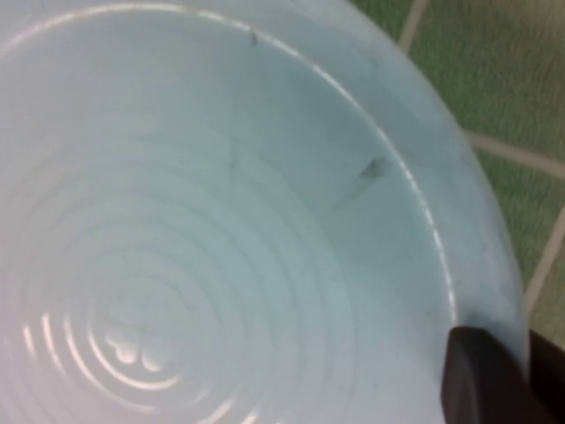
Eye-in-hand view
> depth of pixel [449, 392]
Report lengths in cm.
Maybe 11.1 centimetres.
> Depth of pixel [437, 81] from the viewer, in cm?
13.8 centimetres from the camera.
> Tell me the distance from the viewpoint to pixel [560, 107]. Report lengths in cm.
The camera is 13.3 centimetres from pixel [560, 107].
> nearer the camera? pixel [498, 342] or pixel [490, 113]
Pixel [498, 342] is in front.
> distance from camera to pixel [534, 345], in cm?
It's about 10.2 centimetres away.
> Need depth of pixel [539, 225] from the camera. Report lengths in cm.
Estimated at 14.0 centimetres.
